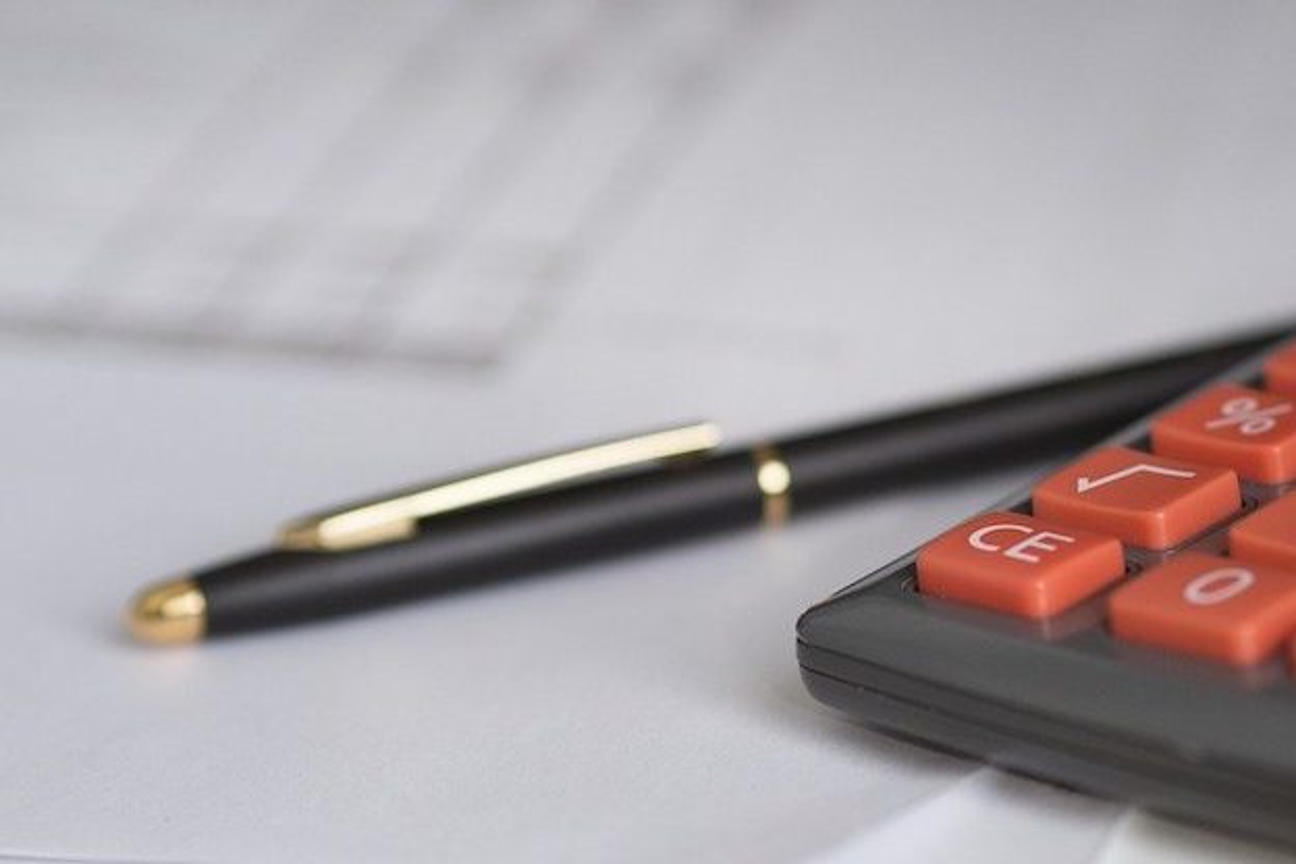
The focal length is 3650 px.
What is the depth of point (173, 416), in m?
0.352
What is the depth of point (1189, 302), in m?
0.359
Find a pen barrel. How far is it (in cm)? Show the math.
Location: (482, 547)
Edges: (208, 605), (757, 489)
Apparent span = √((757 - 208)² + (605 - 489)²) = 561 px
Actual span ≈ 4.7 cm
Distance = focal length · actual span / apparent span = 3650 · 4.7 / 561 = 30.6 cm
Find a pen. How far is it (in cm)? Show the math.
Location: (644, 501)
Edges: (129, 609), (1276, 335)
Apparent span = √((1276 - 129)² + (609 - 335)²) = 1179 px
Actual span ≈ 10.1 cm
Distance = focal length · actual span / apparent span = 3650 · 10.1 / 1179 = 31.3 cm
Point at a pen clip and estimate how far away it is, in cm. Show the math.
Location: (484, 489)
Edges: (277, 543), (717, 430)
Apparent span = √((717 - 277)² + (543 - 430)²) = 454 px
Actual span ≈ 3.9 cm
Distance = focal length · actual span / apparent span = 3650 · 3.9 / 454 = 31.4 cm
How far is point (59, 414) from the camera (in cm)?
35.5
